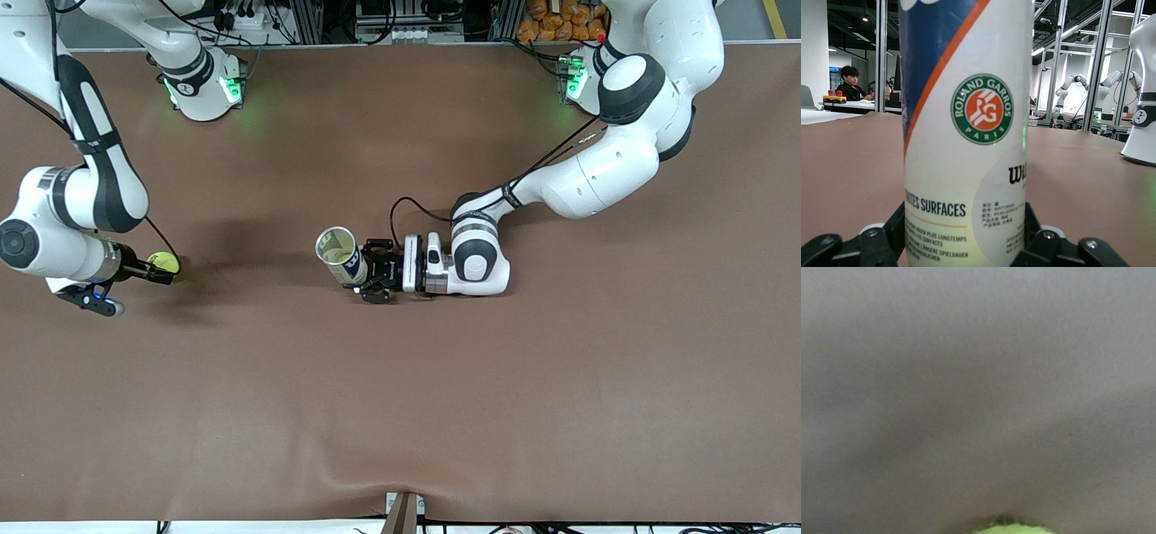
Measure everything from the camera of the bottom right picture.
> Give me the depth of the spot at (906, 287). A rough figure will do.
19 centimetres
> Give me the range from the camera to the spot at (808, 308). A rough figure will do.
19 centimetres
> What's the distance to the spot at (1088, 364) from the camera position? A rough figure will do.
19 centimetres
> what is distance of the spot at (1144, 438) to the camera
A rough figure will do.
20 centimetres
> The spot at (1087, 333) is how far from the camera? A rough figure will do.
19 centimetres
